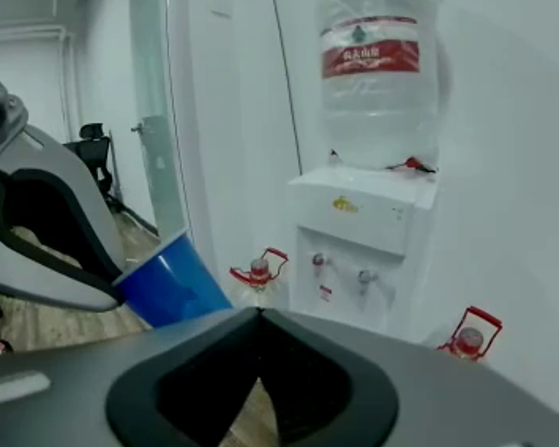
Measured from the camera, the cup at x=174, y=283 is 5.1 inches away.
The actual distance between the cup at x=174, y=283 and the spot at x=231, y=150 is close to 33.1 inches.
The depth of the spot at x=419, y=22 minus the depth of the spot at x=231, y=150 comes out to -23.3 inches.
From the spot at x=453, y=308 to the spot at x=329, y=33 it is 30.2 inches.
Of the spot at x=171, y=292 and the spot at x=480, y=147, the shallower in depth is the spot at x=171, y=292.
